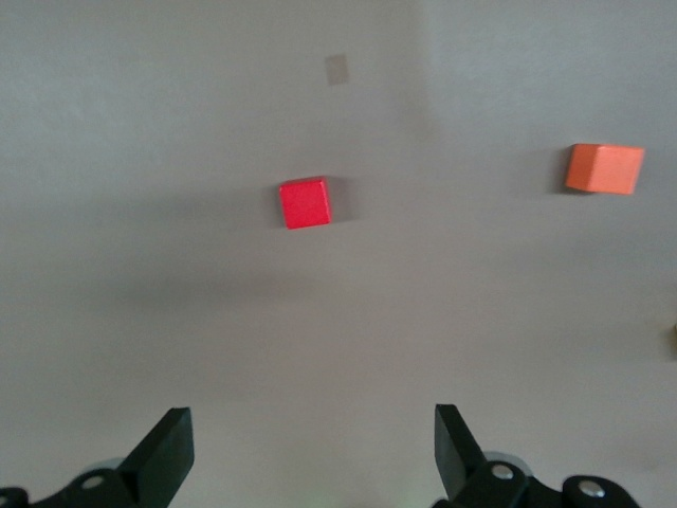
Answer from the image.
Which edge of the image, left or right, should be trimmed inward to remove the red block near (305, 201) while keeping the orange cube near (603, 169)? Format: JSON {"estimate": "left"}
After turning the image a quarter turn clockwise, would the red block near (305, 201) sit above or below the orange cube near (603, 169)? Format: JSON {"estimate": "above"}
